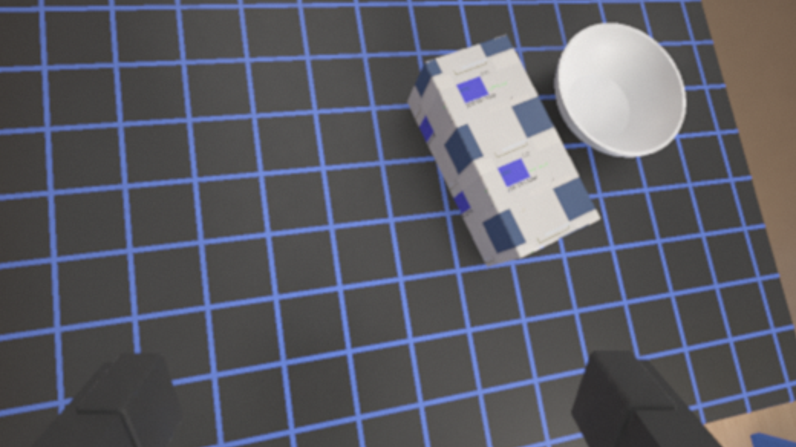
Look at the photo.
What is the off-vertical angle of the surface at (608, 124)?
90 deg
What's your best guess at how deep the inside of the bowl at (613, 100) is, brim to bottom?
2.9 cm
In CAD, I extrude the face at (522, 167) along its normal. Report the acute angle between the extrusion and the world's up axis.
0 deg
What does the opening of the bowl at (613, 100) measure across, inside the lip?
11.1 cm
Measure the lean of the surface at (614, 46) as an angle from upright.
40 deg
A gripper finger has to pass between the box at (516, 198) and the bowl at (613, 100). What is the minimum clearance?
3.4 cm
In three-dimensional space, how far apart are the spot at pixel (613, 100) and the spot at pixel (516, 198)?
17.4 cm
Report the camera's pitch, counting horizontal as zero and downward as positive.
73 deg
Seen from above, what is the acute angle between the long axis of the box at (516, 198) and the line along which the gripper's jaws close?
65 deg
